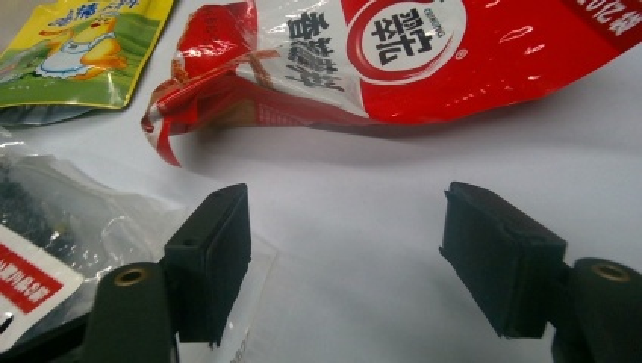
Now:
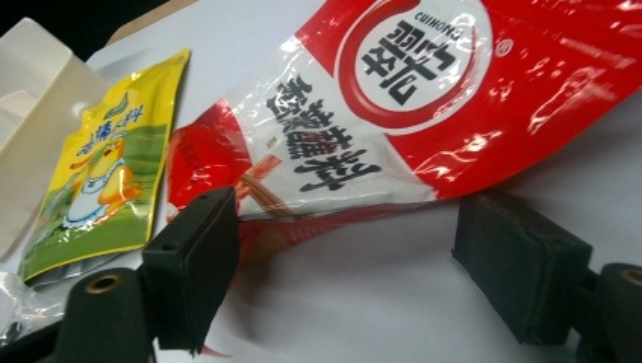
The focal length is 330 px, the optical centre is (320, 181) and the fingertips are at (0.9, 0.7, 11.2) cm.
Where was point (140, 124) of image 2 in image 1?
[134, 11]
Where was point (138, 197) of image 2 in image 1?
[123, 69]
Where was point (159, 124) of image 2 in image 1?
[153, 18]
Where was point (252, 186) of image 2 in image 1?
[252, 59]
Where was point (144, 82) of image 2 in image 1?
out of view
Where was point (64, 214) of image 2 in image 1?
[37, 64]
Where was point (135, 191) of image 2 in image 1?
[120, 63]
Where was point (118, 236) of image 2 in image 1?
[97, 94]
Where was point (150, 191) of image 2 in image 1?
[135, 67]
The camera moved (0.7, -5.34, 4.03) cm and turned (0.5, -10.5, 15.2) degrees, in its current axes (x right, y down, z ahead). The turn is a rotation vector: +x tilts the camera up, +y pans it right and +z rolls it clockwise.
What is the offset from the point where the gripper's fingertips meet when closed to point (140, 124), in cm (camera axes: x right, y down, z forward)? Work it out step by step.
Match in image 1: (134, 11)
Lens distortion: small
Without the rotation = (134, 11) rotated by (-0.5, 10.5, -15.2) degrees = (174, 72)
Disparity in y = 72 - 124 = -52 px
Pixels from centre = 72 - 181 = -109 px
Depth = (focal length * move down - pixels from centre * move ahead) / disparity = (330 * (-5.34) - (-109) * 4.03) / (-52) = (-1762.2 - (-439.27)) / (-52) = -1322.93 / (-52) = 25.4 cm
Right of the camera = (x - centre x) * depth / focal length = (140 - 320) * 25.4 / 330 = -13.9 cm
Down from the camera = (y - centre y) * depth / focal length = (124 - 181) * 25.4 / 330 = -4.4 cm
From the fingertips = (right, down, depth) - fingertips = (-13.9, -4.4, 25.4) - (0.9, 0.7, 11.2) = (-14.8, -5.1, 14.2) cm
Would the fingertips close on that exact spot? no
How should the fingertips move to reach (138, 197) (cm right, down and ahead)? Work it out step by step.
Match in image 1: (123, 69)
Lens distortion: small
Without the rotation = (123, 69) rotated by (-0.5, 10.5, -15.2) degrees = (178, 125)
Disparity in y = 125 - 197 = -72 px
Pixels from centre = 125 - 181 = -56 px
Depth = (focal length * move down - pixels from centre * move ahead) / disparity = (330 * (-5.34) - (-56) * 4.03) / (-72) = (-1762.2 - (-225.68)) / (-72) = -1536.52 / (-72) = 21.3 cm
Right of the camera = (x - centre x) * depth / focal length = (138 - 320) * 21.3 / 330 = -11.7 cm
Down from the camera = (y - centre y) * depth / focal length = (197 - 181) * 21.3 / 330 = 1.0 cm
From the fingertips = (right, down, depth) - fingertips = (-11.7, 1.0, 21.3) - (0.9, 0.7, 11.2) = (-12.6, 0.3, 10.1) cm
Would the fingertips close on that exact spot? no
